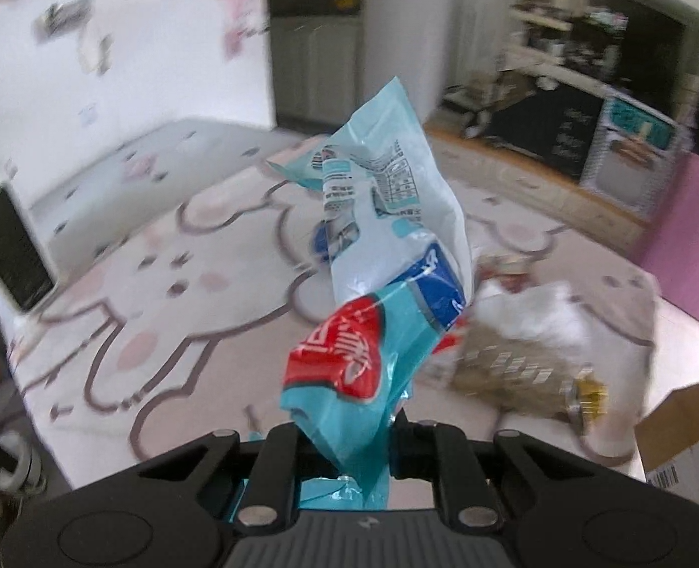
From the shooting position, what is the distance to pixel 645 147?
1.314 m

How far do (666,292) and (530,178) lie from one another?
99.1cm

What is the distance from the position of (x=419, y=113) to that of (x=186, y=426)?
222.5cm

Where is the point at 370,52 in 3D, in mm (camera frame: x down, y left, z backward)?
(-1448, -110, -1999)

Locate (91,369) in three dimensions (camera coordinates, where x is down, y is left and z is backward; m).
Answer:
(0.091, 0.305, -0.354)

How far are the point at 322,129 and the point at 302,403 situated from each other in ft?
8.977

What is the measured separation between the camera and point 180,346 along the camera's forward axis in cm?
38.4

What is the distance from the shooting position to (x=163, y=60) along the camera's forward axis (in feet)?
2.768

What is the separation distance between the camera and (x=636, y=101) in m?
1.237

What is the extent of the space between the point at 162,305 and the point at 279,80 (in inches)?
104.60

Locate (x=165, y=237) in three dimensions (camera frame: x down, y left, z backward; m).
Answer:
(-0.076, 0.282, -0.521)

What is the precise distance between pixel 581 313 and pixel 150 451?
1.716 ft

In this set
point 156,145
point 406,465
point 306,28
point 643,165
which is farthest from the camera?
point 306,28

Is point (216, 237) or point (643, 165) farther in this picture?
point (643, 165)

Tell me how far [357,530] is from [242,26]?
1336mm

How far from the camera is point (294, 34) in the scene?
86.70 inches

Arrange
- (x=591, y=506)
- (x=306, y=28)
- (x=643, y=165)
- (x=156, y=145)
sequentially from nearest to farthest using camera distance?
(x=591, y=506), (x=156, y=145), (x=643, y=165), (x=306, y=28)

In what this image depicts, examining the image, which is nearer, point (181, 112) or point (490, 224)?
point (490, 224)

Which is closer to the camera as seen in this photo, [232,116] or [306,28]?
[232,116]

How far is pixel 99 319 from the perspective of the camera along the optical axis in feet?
1.331

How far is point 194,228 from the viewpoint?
1.763ft

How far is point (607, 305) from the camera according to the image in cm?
42.5

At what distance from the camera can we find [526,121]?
70.06 inches
